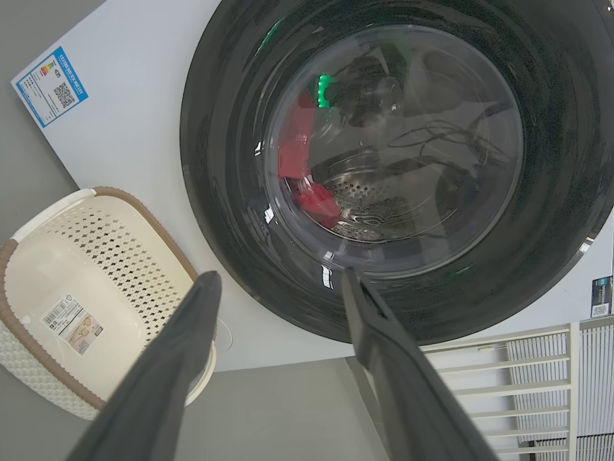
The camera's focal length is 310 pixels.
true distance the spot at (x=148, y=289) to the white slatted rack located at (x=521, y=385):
1.562 metres
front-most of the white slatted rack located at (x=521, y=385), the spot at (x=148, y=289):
The spot at (x=148, y=289)
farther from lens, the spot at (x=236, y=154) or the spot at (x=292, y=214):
The spot at (x=292, y=214)
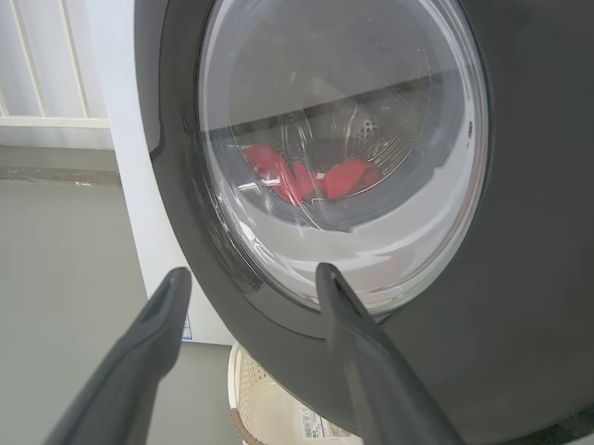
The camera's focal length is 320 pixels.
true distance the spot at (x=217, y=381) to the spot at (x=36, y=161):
1.084 metres
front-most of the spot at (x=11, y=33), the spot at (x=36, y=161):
The spot at (x=11, y=33)
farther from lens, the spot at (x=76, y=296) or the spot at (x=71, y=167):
The spot at (x=71, y=167)
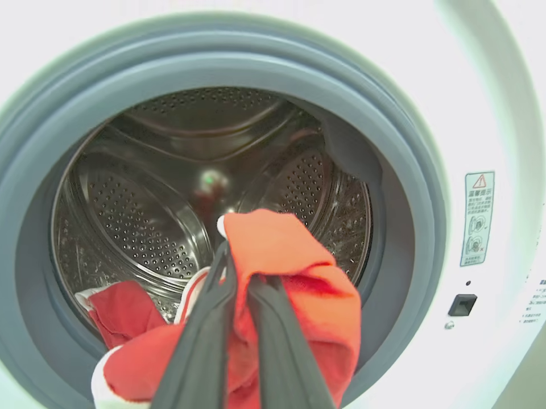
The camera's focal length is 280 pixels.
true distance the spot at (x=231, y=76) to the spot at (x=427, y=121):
0.112 metres
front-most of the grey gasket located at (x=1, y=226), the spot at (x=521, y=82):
The grey gasket located at (x=1, y=226)
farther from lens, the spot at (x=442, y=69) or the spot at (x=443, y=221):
The spot at (x=443, y=221)
